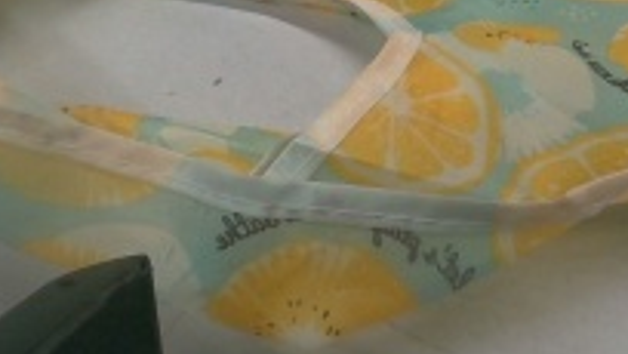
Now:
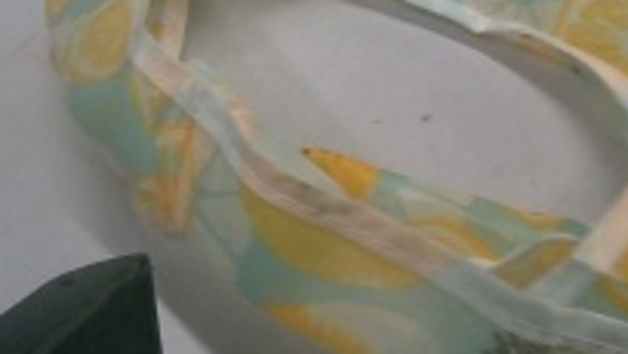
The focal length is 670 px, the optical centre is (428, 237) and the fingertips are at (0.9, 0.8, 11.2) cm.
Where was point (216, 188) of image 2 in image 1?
out of view
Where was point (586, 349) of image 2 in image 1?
[311, 217]
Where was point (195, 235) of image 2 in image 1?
out of view
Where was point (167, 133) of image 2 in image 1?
out of view
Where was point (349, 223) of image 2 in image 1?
[79, 146]
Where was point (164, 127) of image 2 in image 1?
out of view
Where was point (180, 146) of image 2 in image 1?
out of view
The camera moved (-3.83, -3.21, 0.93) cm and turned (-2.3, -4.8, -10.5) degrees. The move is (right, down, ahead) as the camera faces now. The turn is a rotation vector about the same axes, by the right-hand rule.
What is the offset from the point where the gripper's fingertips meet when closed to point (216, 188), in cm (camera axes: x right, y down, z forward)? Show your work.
In image 1: out of view, so can't triangulate
Estimated depth ~ 13.5 cm
Right of the camera = (x - centre x) * depth / focal length = (216 - 428) * 13.5 / 670 = -4.3 cm
Down from the camera = (y - centre y) * depth / focal length = (188 - 237) * 13.5 / 670 = -1.0 cm
From the fingertips = (right, down, depth) - fingertips = (-4.3, -1.0, 13.5) - (0.9, 0.8, 11.2) = (-5.2, -1.8, 2.3) cm
Would the fingertips close on that exact spot? no
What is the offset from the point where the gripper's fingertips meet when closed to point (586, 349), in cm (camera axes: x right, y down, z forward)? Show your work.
In image 1: (311, 217)
Lens distortion: small
Corrected for the turn = (311, 217) rotated by (2.3, 4.8, 10.5) degrees = (376, 175)
Shift in x = 376 - 586 = -210 px
Pixels from centre = 376 - 428 = -52 px
Depth = (focal length * move right - pixels from centre * move ahead) / shift = (670 * (-3.83) - (-52) * 0.93) / (-210) = (-2566.1 - (-48.36)) / (-210) = -2517.74 / (-210) = 12.0 cm
Right of the camera = (x - centre x) * depth / focal length = (586 - 428) * 12.0 / 670 = 2.8 cm
Down from the camera = (y - centre y) * depth / focal length = (349 - 237) * 12.0 / 670 = 2.0 cm
From the fingertips = (right, down, depth) - fingertips = (2.8, 2.0, 12.0) - (0.9, 0.8, 11.2) = (1.9, 1.2, 0.8) cm
Would the fingertips close on that exact spot? maybe
